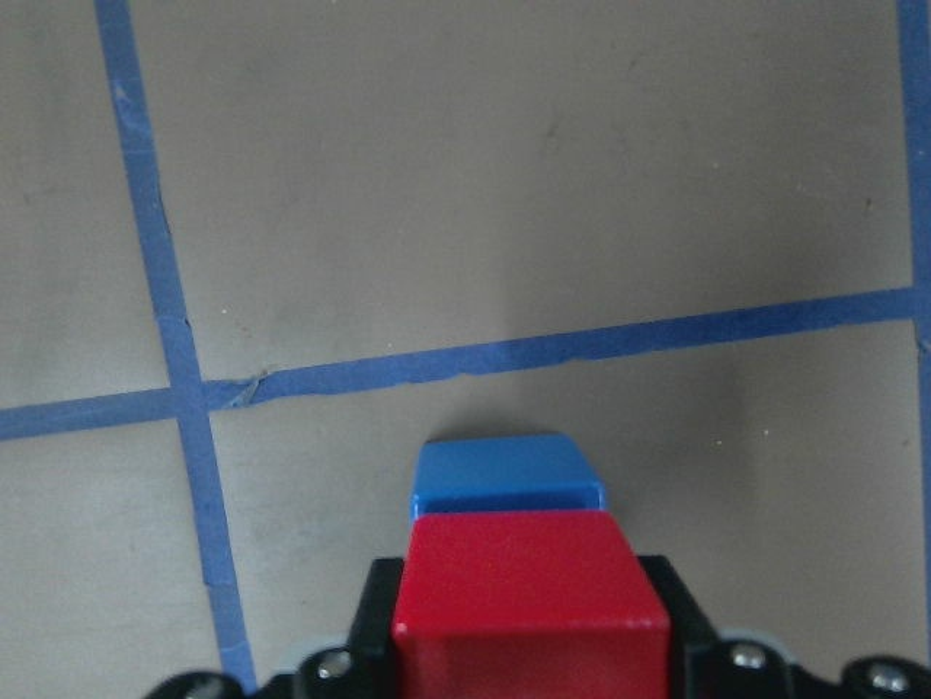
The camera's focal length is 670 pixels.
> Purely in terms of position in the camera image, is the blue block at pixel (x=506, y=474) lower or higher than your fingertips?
higher
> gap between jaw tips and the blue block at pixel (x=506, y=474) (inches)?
1.3 inches
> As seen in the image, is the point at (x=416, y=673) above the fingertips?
no
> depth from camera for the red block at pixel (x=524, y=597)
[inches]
4.8 inches
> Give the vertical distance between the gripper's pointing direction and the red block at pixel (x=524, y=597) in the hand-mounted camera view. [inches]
up by 0.7 inches
